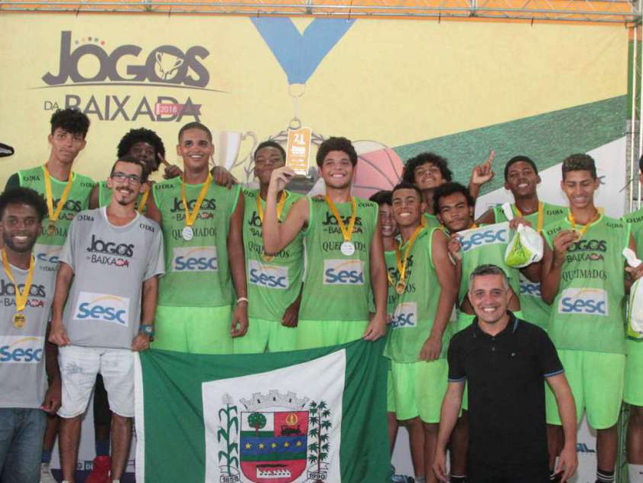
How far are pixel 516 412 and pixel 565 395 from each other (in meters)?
0.25

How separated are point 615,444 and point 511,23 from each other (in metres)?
3.34

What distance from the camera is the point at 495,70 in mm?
5890

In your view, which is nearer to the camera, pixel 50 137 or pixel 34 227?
pixel 34 227

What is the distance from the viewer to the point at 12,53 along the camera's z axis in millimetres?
5783

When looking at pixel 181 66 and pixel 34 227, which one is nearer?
pixel 34 227

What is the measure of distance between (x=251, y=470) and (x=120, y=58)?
347 centimetres

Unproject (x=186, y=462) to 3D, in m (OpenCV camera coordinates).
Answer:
(-0.76, 1.24, 4.11)

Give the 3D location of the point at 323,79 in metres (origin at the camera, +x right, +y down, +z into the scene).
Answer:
(0.02, -1.29, 5.84)

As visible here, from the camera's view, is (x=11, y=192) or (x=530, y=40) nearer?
(x=11, y=192)

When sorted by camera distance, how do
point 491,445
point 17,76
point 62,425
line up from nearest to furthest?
point 491,445
point 62,425
point 17,76

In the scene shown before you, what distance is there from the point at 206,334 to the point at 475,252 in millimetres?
1680

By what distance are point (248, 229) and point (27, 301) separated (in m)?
1.52

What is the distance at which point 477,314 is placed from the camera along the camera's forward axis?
3.50 metres

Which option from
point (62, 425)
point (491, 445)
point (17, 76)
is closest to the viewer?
point (491, 445)

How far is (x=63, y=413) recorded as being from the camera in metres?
3.90

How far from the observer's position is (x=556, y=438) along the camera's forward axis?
4.41 metres

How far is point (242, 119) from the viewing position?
19.1 feet

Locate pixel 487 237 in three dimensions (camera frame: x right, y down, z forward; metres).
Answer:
(0.99, -0.02, 4.42)

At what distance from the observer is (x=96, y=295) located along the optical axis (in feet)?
12.9

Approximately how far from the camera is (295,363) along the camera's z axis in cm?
423

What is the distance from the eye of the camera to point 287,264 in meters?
4.67

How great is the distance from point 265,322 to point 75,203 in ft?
4.61
